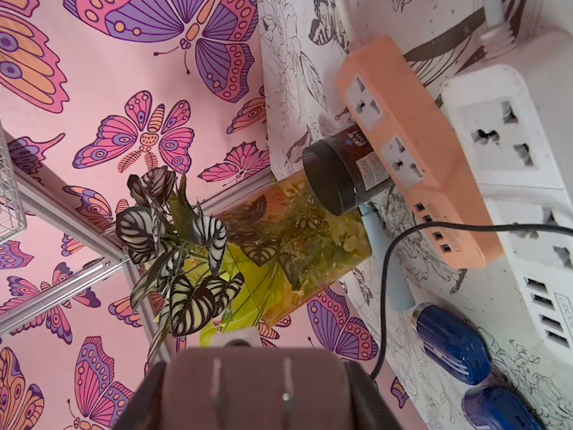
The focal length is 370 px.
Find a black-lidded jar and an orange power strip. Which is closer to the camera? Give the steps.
Black-lidded jar: pixel (347, 174), depth ≈ 32.7 cm
Orange power strip: pixel (402, 121), depth ≈ 24.9 cm
Depths: 24.9 < 32.7
Answer: orange power strip
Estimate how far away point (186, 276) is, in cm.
38.5
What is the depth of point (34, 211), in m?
0.571
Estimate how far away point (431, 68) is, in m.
0.239
